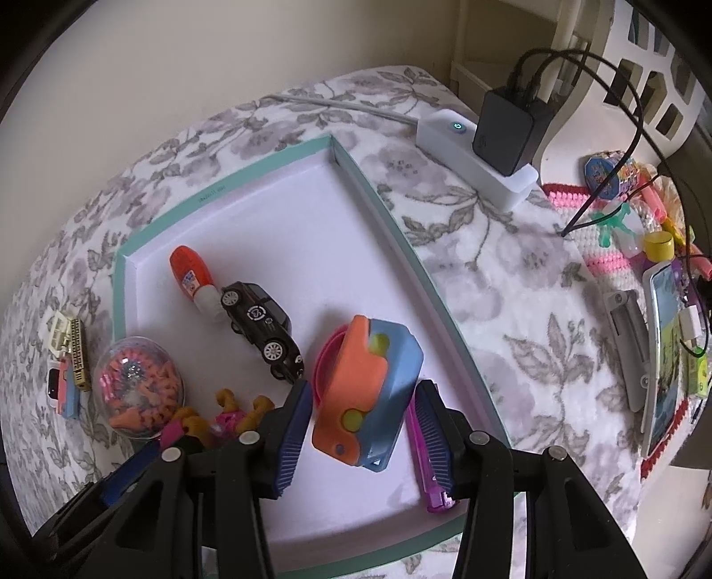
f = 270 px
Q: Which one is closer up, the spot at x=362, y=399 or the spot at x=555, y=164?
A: It's the spot at x=362, y=399.
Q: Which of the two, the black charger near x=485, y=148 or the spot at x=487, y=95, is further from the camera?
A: The black charger near x=485, y=148, it's more distant.
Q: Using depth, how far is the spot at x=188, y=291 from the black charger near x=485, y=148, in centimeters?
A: Straight line: 25.0 centimetres.
